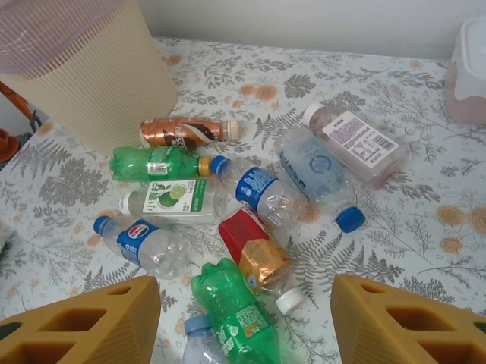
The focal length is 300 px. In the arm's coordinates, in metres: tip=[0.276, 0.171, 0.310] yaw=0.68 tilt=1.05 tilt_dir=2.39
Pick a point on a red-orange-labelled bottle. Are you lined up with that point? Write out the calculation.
Red-orange-labelled bottle: at (254, 248)
Spot straight below the gripper: (308, 350)
Error right in the image ≈ -0.046 m
Error up in the image ≈ 0.101 m
Image right, in the arm's axes = (cos(yaw), sin(yaw)) = (cos(0.68), sin(0.68)) = (0.778, 0.629)
Image up, in the arm's axes = (-sin(yaw), cos(yaw)) = (-0.629, 0.778)
Move = error right × image right + error up × image up = -0.046 × (0.778, 0.629) + 0.101 × (-0.629, 0.778) = (-0.099, 0.050) m
New position = tip + move = (0.276, 0.171) + (-0.099, 0.050) = (0.177, 0.221) m
Distance to move = √((-0.099)² + 0.050²) = 0.111 m
Lined up (within 0.02 m)? 0.111 ≥ 0.02, so no
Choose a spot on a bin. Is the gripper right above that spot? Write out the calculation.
Bin: at (99, 68)
Spot straight below the gripper: (308, 350)
Error right in the image ≈ -0.237 m
Error up in the image ≈ 0.340 m
Image right, in the arm's axes = (cos(yaw), sin(yaw)) = (cos(0.68), sin(0.68)) = (0.778, 0.629)
Image up, in the arm's axes = (-sin(yaw), cos(yaw)) = (-0.629, 0.778)
Move = error right × image right + error up × image up = -0.237 × (0.778, 0.629) + 0.340 × (-0.629, 0.778) = (-0.398, 0.115) m
New position = tip + move = (0.276, 0.171) + (-0.398, 0.115) = (-0.122, 0.286) m
Distance to move = √((-0.398)² + 0.115²) = 0.414 m
Lined up (within 0.02 m)? 0.414 ≥ 0.02, so no
